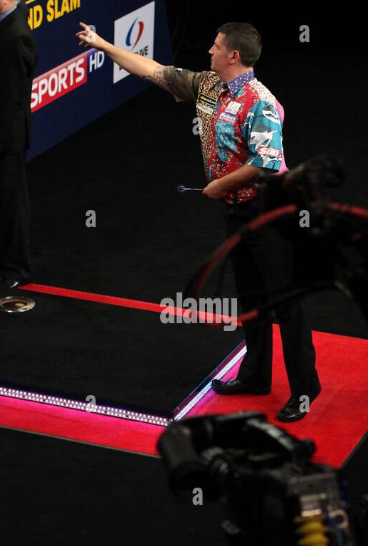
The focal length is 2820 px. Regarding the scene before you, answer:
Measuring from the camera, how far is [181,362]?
1585 cm

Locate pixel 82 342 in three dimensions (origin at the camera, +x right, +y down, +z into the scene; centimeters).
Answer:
(-59, 40, 1631)

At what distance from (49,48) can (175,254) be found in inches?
127

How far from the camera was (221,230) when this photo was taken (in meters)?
20.5

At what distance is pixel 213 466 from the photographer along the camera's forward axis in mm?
5976

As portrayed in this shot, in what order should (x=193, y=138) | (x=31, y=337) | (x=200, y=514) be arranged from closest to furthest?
1. (x=200, y=514)
2. (x=31, y=337)
3. (x=193, y=138)

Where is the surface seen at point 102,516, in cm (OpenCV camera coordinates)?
(-37, 112, 1295)

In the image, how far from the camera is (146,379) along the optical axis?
1543 centimetres

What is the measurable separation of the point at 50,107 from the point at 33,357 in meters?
7.18

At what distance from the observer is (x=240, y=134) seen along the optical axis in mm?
13958

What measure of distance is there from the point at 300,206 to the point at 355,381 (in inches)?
388

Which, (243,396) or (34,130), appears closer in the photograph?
(243,396)

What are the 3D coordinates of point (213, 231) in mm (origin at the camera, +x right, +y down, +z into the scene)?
(212, -305, 20498)

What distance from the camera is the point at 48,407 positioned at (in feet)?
48.9

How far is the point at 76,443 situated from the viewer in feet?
46.6

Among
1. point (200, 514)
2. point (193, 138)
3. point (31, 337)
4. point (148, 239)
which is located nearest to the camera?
point (200, 514)

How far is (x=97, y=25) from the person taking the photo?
23.7 metres

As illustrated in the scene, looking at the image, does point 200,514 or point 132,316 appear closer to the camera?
point 200,514

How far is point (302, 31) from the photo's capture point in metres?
30.9

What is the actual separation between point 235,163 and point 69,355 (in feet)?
7.37

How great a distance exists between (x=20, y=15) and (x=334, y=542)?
11.8 m

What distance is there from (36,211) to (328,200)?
50.0ft
